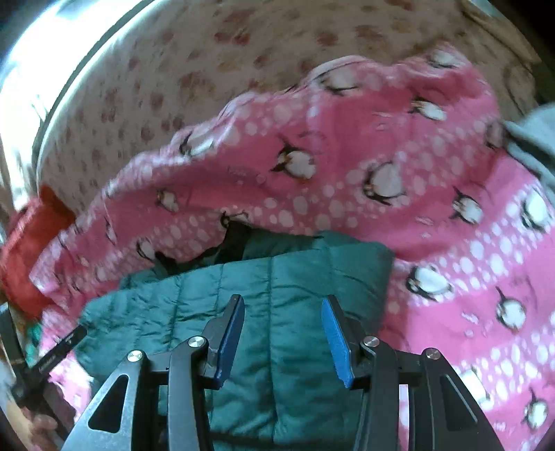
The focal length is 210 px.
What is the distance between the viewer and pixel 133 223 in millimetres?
299

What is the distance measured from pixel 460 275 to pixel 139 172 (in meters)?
0.424

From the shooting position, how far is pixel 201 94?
21.9 cm

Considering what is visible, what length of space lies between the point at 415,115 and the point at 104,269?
0.604 m

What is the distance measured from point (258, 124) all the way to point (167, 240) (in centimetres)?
21.7

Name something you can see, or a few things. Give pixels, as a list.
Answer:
- grey cloth (534, 139)

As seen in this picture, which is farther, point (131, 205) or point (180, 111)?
point (131, 205)

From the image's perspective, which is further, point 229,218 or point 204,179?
point 229,218

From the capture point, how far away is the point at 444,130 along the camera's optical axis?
16.4 centimetres

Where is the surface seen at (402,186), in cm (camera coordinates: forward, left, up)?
(20.9, -14.0, 6.8)

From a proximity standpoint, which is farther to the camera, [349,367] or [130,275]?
[130,275]

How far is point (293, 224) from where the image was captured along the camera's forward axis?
25.9 centimetres

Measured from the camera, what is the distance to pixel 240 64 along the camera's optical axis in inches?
7.89

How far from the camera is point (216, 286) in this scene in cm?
19.9

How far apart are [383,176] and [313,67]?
0.553ft

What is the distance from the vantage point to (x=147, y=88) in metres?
0.212

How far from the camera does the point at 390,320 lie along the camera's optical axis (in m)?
0.185

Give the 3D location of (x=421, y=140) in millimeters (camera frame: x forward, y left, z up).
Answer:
(181, -160, 120)
